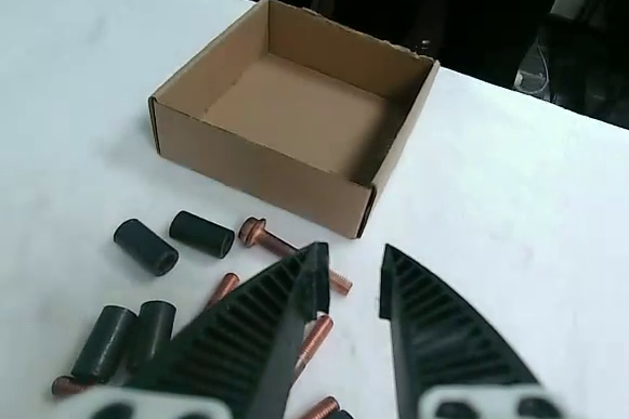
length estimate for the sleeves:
4 centimeters
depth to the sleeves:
27 centimeters
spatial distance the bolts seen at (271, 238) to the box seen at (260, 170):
4 centimeters
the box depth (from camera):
30 centimeters
